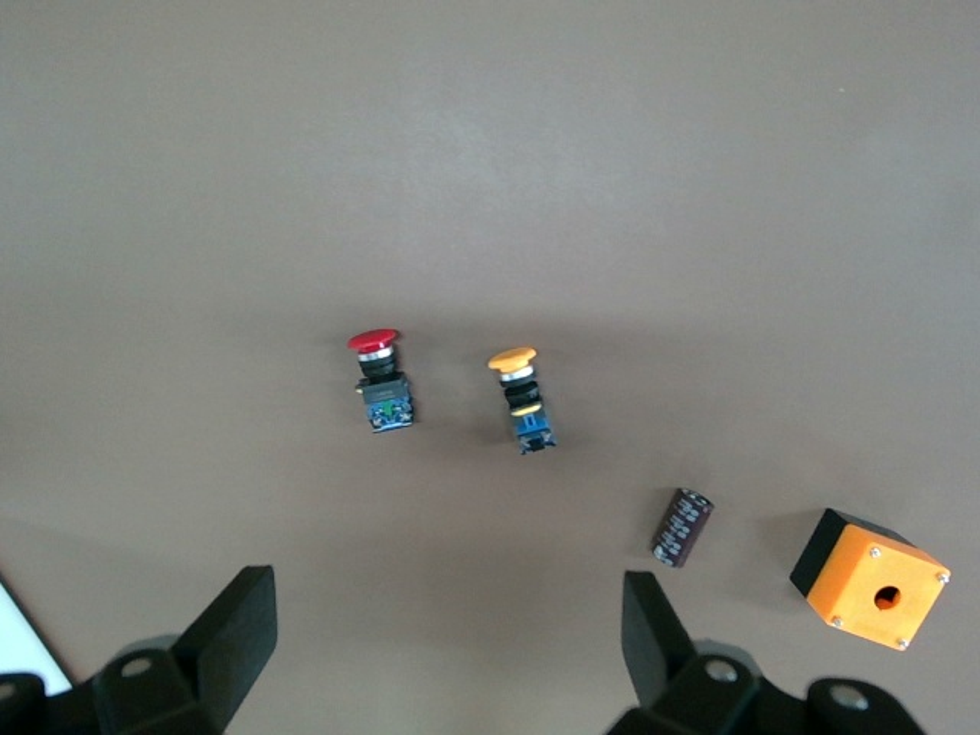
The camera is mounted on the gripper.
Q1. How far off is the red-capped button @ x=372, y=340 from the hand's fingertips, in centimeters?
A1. 31.8

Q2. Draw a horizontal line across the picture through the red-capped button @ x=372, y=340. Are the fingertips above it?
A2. no

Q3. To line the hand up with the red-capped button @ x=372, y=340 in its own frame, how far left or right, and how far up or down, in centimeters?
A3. 8.0 to the left; 4.8 up

